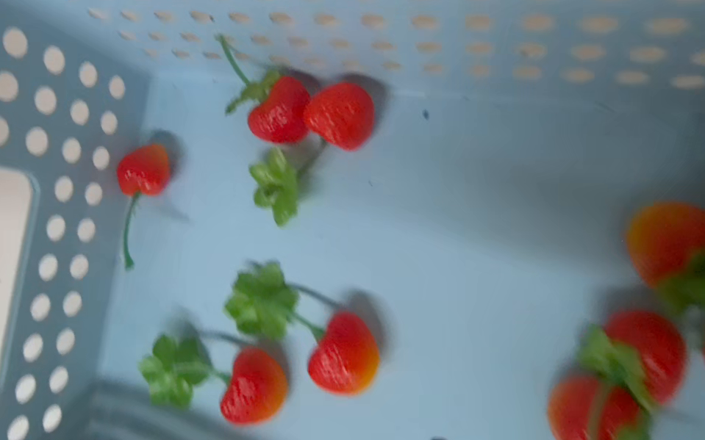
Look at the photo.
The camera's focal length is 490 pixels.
Please tell me the depth of the loose strawberries at x=343, y=355 as seen from the camera. A rough figure will do.
=> approx. 180 mm
Please tell me the depth of the point at x=250, y=211 as seen from the camera. A rough figure will do.
=> approx. 207 mm
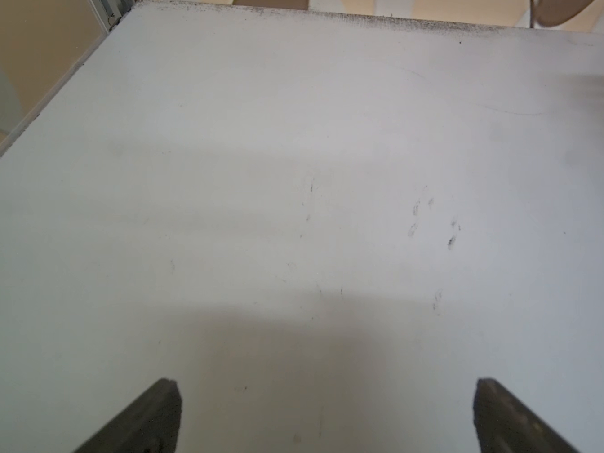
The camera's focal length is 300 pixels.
Please tell me the depth of the point at x=283, y=307 as seen from the camera. A rough figure will do.
=> approx. 166 mm
Please tell me the depth of the point at x=445, y=231 as seen from the camera. A rough figure will do.
=> approx. 185 mm
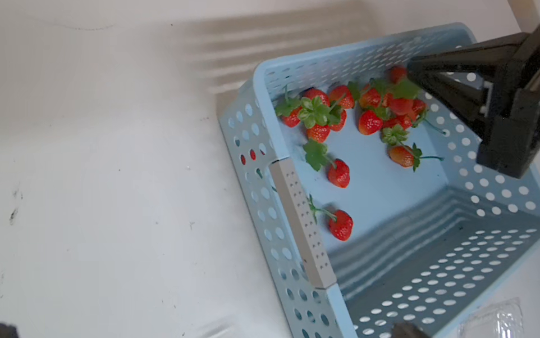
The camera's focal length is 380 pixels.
Please tell me the depth of the light blue perforated basket at x=426, y=294 as seen from the camera. A rough figure will do.
=> approx. 352 mm
Please tell me the depth of the point at x=480, y=64 as seen from the camera. A rough figure will do.
=> approx. 320 mm
